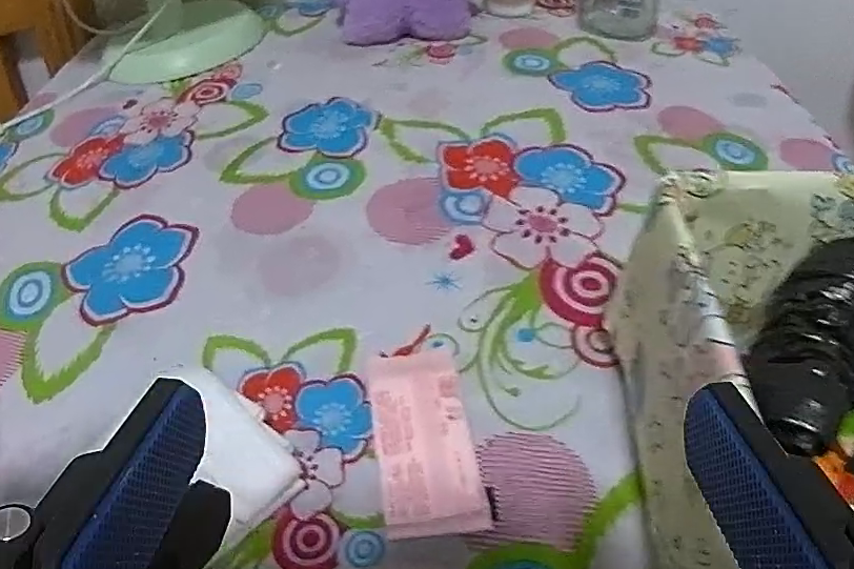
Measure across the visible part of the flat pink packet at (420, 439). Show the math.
Actual size ≈ 3.9 cm
Edge pixels: (374, 448), (470, 431)
Size in the image = √((470 − 374)² + (448 − 431)²) = 97 px
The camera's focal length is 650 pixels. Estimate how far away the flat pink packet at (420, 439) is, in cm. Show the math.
Depth = focal length × actual size ÷ size in the image = 650 × 3.9 ÷ 97 = 26.1 cm
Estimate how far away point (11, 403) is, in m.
0.266
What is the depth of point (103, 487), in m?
0.077
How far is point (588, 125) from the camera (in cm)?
46.1
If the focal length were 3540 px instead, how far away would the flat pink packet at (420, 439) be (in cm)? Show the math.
Depth = focal length × actual size ÷ size in the image = 3540 × 3.9 ÷ 97 = 142.3 cm
